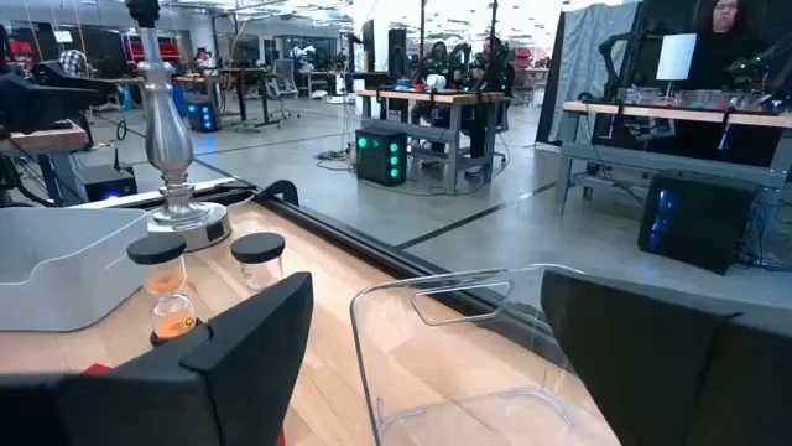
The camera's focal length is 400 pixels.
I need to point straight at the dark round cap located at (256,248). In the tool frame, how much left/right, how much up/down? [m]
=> 0.129 meters left, then 0.087 meters down
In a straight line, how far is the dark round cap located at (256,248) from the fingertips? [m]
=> 0.270 meters
